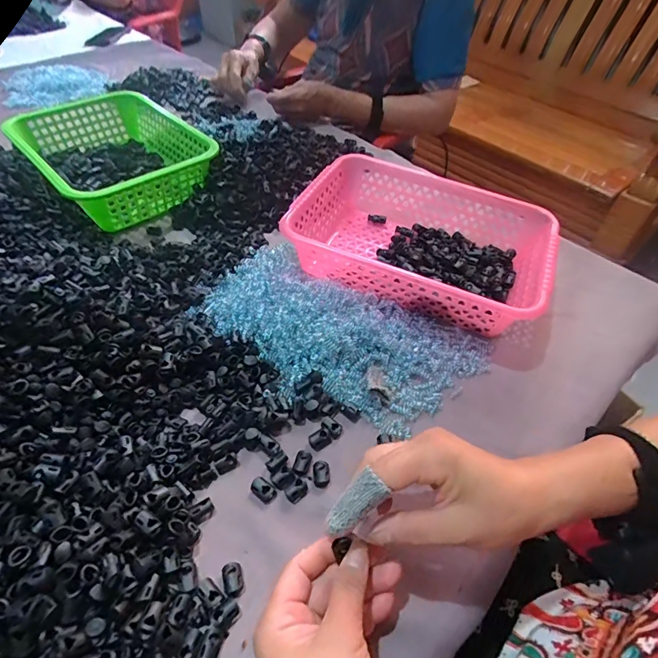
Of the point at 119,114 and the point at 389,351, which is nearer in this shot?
the point at 389,351

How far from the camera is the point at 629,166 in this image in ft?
4.322

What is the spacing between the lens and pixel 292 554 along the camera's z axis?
33.1cm

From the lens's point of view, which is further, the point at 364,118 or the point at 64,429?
the point at 364,118

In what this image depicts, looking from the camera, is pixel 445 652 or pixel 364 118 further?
pixel 364 118

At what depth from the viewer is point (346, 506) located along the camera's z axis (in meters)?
0.264

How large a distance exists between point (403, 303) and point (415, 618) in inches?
12.31

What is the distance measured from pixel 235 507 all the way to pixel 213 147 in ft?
1.679

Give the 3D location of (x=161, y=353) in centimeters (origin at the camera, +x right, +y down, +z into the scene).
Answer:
(-16.6, 2.5, 41.8)

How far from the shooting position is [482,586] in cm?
31.9

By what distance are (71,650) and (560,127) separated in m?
1.912

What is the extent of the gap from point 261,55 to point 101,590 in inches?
43.53

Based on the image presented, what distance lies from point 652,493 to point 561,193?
1254 mm

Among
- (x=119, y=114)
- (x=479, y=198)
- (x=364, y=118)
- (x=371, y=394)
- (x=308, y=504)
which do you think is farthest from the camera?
(x=364, y=118)

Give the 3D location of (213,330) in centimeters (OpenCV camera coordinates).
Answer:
(-12.8, 0.1, 46.9)

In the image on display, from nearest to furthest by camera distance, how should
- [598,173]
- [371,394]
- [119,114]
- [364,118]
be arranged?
[371,394] → [119,114] → [364,118] → [598,173]

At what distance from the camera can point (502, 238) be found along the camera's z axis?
597 mm

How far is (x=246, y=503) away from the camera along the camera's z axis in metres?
0.358

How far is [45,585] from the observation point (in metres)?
0.280

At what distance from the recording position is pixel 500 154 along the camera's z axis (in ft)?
4.455

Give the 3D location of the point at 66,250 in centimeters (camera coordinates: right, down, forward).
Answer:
(-30.2, -9.0, 48.7)

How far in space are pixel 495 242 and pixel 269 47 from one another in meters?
0.813

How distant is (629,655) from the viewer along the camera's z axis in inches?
8.28
